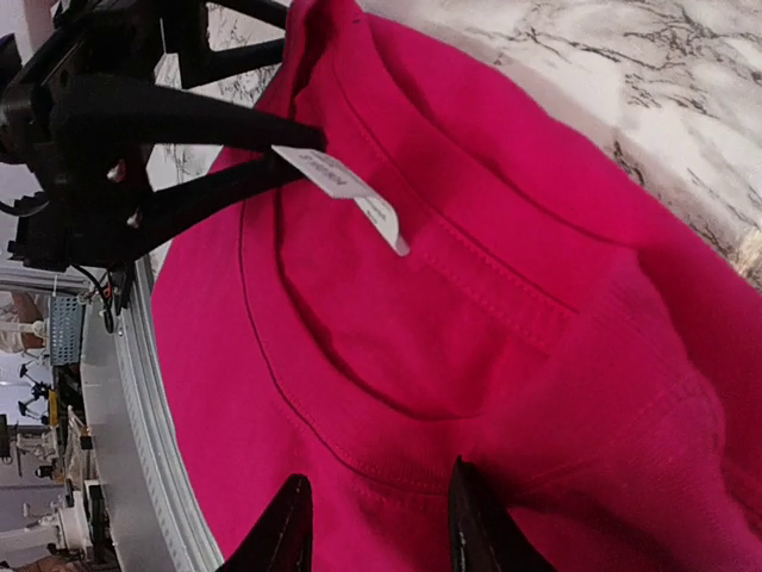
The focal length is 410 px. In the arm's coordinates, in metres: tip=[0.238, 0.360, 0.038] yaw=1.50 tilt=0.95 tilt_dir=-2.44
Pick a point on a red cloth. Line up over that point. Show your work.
Red cloth: pixel (556, 339)
Where the gripper would land: (392, 486)
Error right in the image ≈ 0.041 m
Error up in the image ≈ 0.037 m
Image right, in the arm's axes = (cos(yaw), sin(yaw)) = (cos(1.50), sin(1.50)) = (0.071, 0.997)
Image up, in the arm's axes = (-sin(yaw), cos(yaw)) = (-0.997, 0.071)
Move = error right × image right + error up × image up = 0.041 × (0.071, 0.997) + 0.037 × (-0.997, 0.071) = (-0.034, 0.044) m
Target = tip + move = (0.238, 0.360) + (-0.034, 0.044) = (0.204, 0.404) m
Distance to move = √((-0.034)² + 0.044²) = 0.056 m
Lined up before the move (within 0.02 m)? 0.056 ≥ 0.02, so no
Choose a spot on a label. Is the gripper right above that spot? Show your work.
Label: pixel (326, 172)
Where the gripper would land: (392, 486)
Error right in the image ≈ -0.009 m
Error up in the image ≈ 0.084 m
Image right, in the arm's axes = (cos(yaw), sin(yaw)) = (cos(1.50), sin(1.50)) = (0.071, 0.997)
Image up, in the arm's axes = (-sin(yaw), cos(yaw)) = (-0.997, 0.071)
Move = error right × image right + error up × image up = -0.009 × (0.071, 0.997) + 0.084 × (-0.997, 0.071) = (-0.084, -0.003) m
Target = tip + move = (0.238, 0.360) + (-0.084, -0.003) = (0.154, 0.357) m
Distance to move = √((-0.084)² + (-0.003)²) = 0.084 m
Lined up (within 0.02 m)? 0.084 ≥ 0.02, so no
